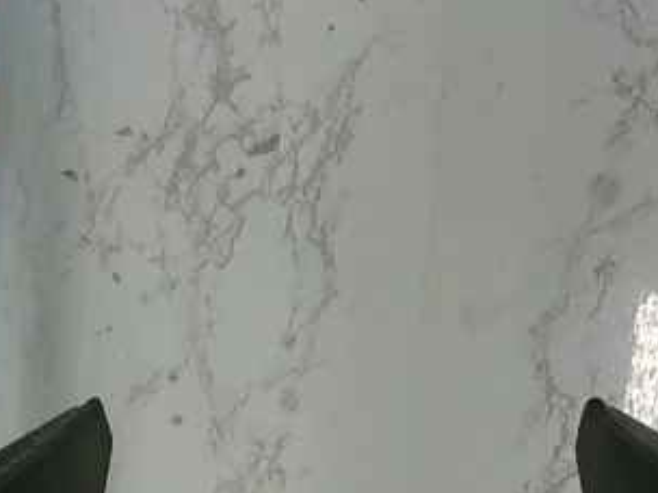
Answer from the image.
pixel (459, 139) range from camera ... 37.6cm
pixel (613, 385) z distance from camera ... 32.2cm
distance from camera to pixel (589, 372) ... 32.8cm
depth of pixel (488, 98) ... 36.8cm
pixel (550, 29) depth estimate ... 35.0cm
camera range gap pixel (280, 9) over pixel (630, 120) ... 13.1cm
